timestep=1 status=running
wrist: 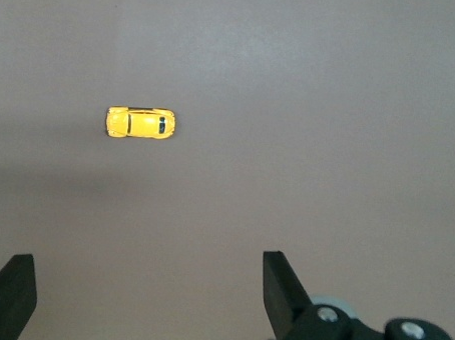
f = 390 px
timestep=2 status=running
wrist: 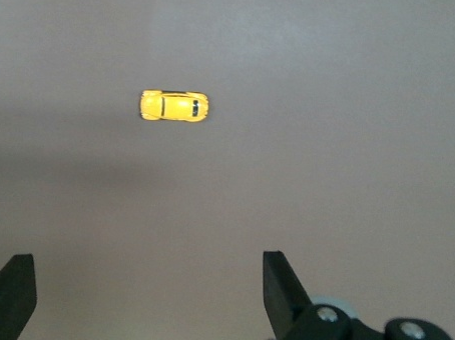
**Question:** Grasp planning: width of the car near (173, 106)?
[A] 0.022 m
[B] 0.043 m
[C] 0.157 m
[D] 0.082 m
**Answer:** [B] 0.043 m

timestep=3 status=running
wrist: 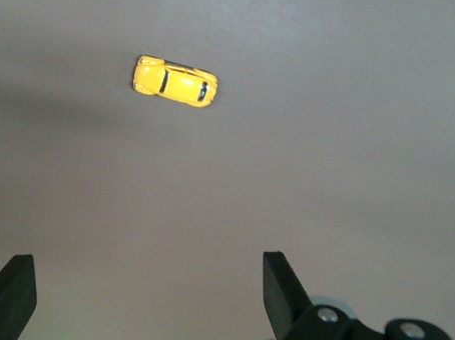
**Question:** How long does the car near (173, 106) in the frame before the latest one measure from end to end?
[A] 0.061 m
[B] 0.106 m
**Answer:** [B] 0.106 m

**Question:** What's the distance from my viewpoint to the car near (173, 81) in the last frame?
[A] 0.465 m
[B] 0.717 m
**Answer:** [A] 0.465 m

